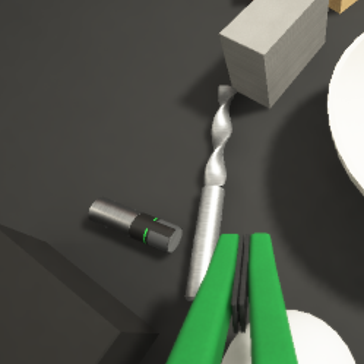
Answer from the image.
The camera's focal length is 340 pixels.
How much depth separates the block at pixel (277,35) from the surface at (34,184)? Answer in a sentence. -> The surface at (34,184) is farther from the camera than the block at pixel (277,35) by 6.8 cm.
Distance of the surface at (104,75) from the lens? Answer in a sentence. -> The distance between the lens and the surface at (104,75) is 26.7 cm.
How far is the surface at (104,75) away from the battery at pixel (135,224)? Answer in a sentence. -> A string stretched from the surface at (104,75) to the battery at pixel (135,224) would measure 12.8 cm.
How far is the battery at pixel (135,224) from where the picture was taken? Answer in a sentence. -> The camera is separated from the battery at pixel (135,224) by 19.4 cm.
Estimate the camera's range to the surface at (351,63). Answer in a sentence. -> Relative to the camera, the surface at (351,63) sits at a depth of 16.3 cm.
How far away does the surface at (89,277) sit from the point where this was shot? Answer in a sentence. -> From the lens, the surface at (89,277) is about 20.6 cm away.
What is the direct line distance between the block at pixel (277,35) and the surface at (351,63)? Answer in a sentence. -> distance from the block at pixel (277,35) to the surface at (351,63) is roughly 4.4 cm
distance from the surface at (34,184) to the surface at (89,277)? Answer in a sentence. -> A string stretched from the surface at (34,184) to the surface at (89,277) would measure 7.3 cm.
